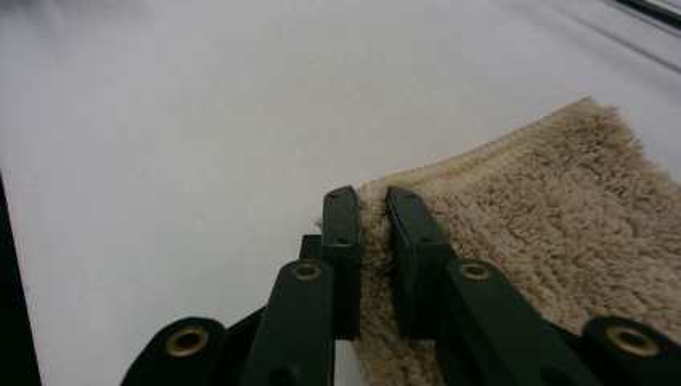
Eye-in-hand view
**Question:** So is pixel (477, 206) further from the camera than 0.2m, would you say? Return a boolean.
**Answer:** False

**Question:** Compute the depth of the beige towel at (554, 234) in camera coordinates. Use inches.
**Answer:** 3.7in or so.

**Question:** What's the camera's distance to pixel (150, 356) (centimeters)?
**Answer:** The depth is 5.1cm.

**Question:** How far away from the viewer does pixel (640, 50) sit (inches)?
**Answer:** Looks like 6.4in.

